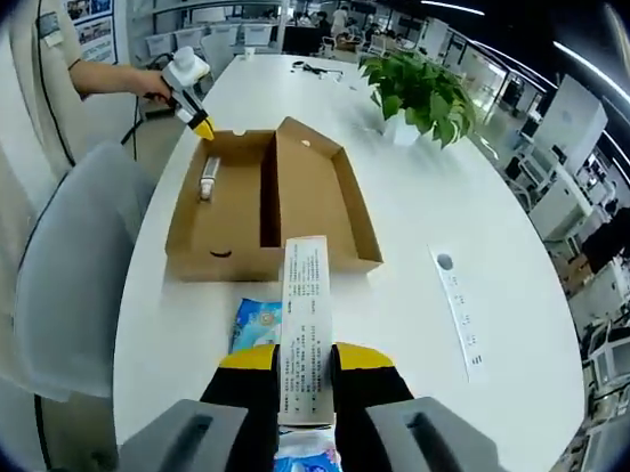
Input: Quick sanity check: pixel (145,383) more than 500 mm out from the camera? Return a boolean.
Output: False
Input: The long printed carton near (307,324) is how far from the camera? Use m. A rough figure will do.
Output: 0.12 m
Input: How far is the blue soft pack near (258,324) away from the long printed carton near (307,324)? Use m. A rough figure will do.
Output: 0.18 m
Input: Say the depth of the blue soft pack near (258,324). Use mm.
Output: 279 mm
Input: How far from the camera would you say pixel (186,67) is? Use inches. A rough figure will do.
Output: 12 in
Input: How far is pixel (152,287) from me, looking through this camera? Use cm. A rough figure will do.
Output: 31 cm
